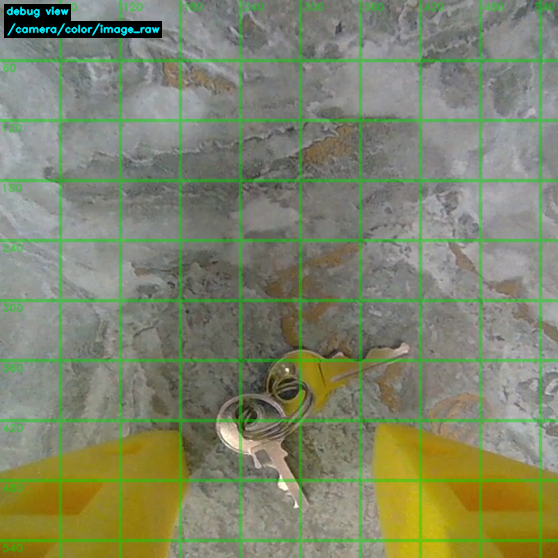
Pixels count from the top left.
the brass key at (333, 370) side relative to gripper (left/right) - right
